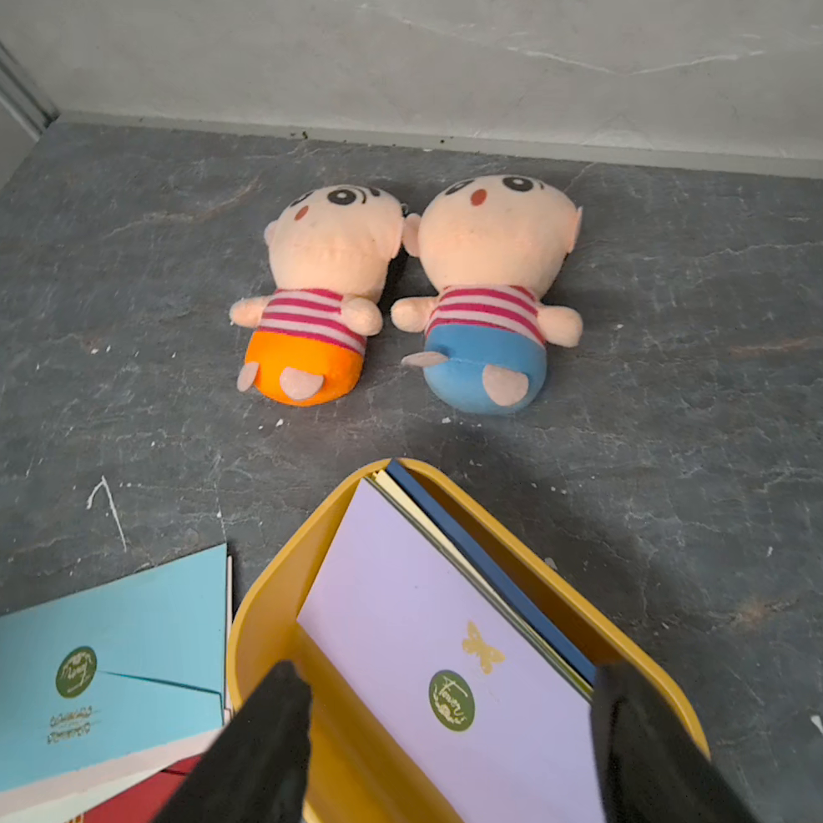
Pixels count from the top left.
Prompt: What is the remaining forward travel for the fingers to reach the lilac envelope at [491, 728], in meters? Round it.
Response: About 0.12 meters, forward only.

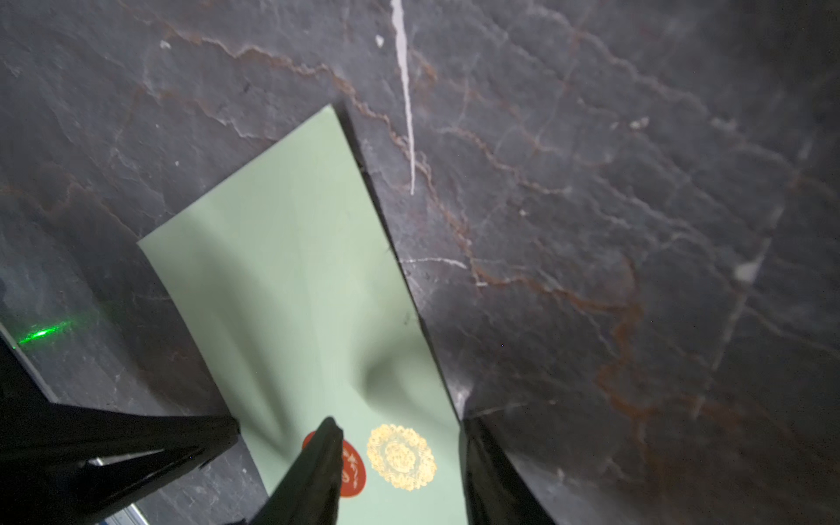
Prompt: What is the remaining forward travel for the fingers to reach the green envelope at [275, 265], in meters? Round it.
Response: About 0.03 meters, forward only.

